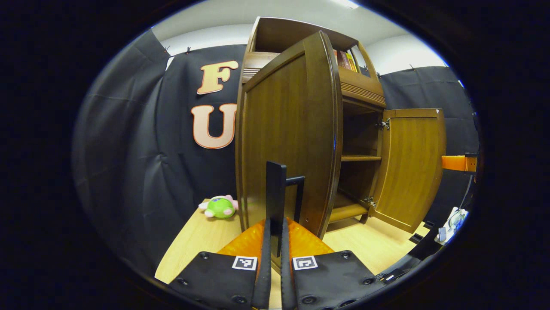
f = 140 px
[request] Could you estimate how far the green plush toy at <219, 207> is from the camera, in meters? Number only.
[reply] 0.616
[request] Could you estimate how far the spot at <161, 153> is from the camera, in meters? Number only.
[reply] 0.727
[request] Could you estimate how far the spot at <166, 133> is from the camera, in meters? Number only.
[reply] 0.740
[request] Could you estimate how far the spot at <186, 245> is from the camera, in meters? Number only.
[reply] 0.349
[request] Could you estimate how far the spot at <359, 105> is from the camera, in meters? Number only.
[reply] 0.394
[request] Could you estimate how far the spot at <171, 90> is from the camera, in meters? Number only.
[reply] 0.700
